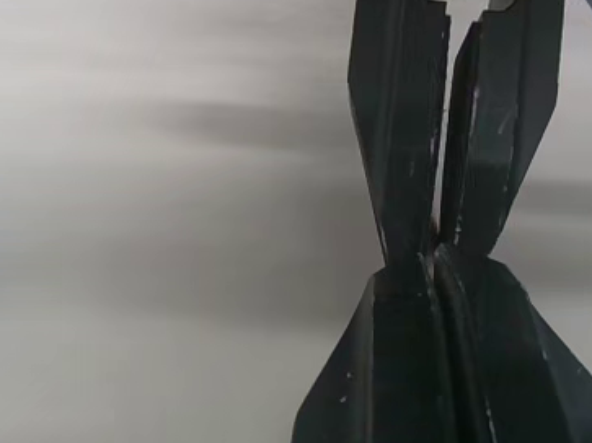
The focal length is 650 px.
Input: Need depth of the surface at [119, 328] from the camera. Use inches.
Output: 5.0in
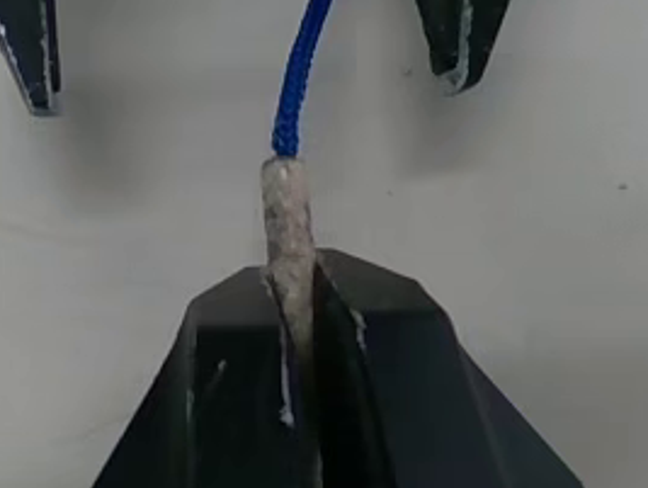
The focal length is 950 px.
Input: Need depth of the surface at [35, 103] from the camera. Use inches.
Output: 3.9in
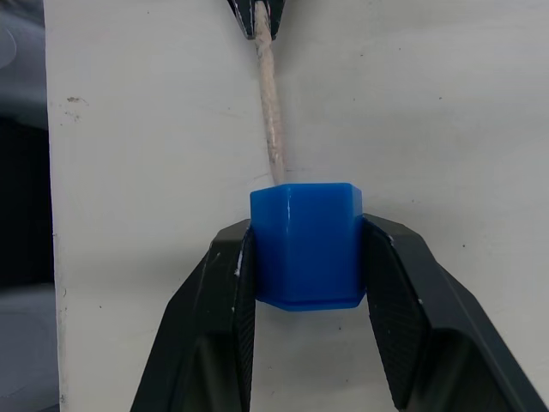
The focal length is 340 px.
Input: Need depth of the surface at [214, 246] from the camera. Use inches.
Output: 3.1in
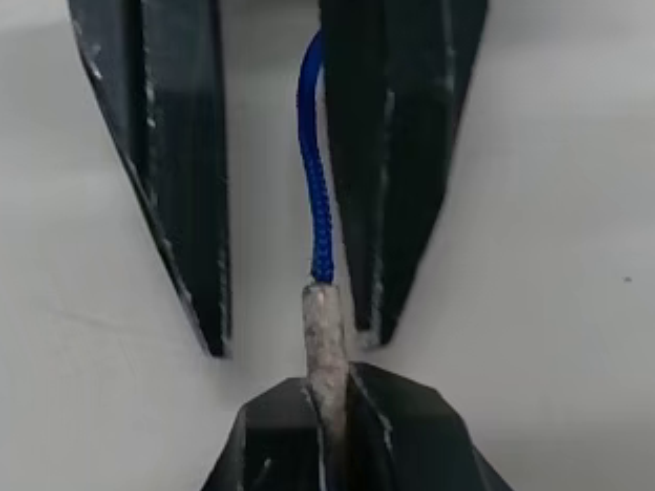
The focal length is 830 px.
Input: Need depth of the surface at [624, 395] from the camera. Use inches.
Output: 4.6in
